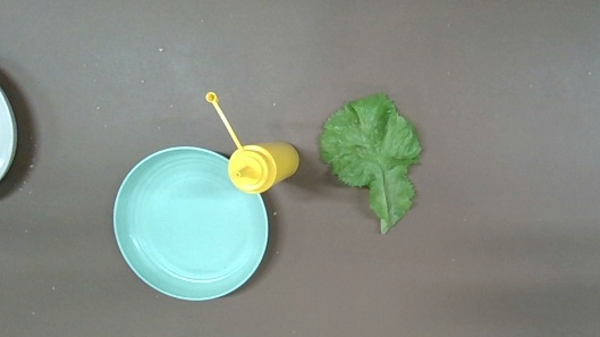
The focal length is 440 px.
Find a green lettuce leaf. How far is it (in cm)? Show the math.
Location: (369, 143)
Endpoints: (341, 109), (412, 197)
Apparent size = √((412 − 341)² + (197 − 109)²) = 113 px
Actual size ≈ 14.1 cm
Depth = focal length × actual size ÷ apparent size = 440 × 14.1 ÷ 113 = 54.9 cm
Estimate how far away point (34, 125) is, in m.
0.564
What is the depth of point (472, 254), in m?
0.575
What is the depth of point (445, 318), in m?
0.589
